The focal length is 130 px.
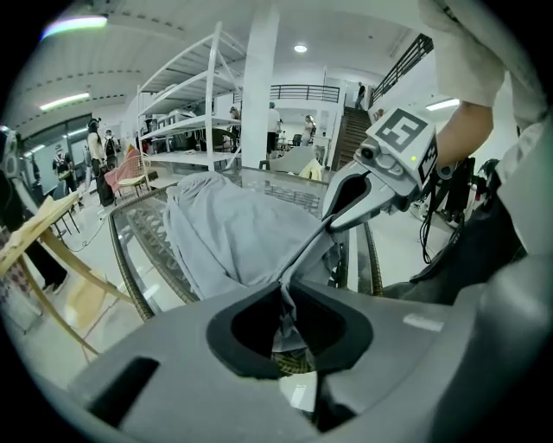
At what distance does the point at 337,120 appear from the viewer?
97.57 inches

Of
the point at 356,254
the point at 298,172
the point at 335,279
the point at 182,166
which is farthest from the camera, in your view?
the point at 182,166

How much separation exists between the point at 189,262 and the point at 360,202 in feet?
0.807

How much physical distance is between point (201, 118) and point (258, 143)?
0.676 meters

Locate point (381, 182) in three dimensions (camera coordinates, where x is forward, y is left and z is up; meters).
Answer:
(0.144, -0.132, 0.047)

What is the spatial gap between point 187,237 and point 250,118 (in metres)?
1.546

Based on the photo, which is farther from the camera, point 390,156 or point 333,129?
point 333,129

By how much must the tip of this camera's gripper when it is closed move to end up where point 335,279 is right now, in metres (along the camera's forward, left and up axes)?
(0.060, -0.070, -0.035)

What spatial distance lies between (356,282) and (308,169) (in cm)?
109.0

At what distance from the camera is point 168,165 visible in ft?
7.483

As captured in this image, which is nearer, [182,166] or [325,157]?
[182,166]

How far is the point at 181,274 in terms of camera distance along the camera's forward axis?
14.5 centimetres

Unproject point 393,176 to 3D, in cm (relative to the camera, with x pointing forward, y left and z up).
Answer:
(12.9, -14.1, 5.3)

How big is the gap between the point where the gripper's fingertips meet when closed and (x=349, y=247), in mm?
162

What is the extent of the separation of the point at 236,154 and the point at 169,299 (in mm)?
1619

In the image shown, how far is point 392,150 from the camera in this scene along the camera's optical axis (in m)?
0.119

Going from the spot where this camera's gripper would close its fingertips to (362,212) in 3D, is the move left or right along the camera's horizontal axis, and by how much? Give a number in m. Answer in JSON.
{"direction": "right", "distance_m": 0.098}

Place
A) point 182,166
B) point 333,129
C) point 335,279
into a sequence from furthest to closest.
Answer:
point 333,129, point 182,166, point 335,279

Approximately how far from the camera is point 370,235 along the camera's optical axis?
9.74 inches

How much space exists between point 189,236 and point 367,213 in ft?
0.866

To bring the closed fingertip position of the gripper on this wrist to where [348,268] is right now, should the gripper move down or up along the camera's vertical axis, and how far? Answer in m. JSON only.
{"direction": "down", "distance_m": 0.024}

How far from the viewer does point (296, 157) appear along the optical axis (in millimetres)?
1182

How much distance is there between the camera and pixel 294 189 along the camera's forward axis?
0.456 m

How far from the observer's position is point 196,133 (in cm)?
175.1

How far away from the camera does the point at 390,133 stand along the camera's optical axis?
121mm

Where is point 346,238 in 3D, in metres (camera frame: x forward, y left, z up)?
(0.241, -0.130, -0.039)

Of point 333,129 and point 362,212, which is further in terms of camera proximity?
point 333,129
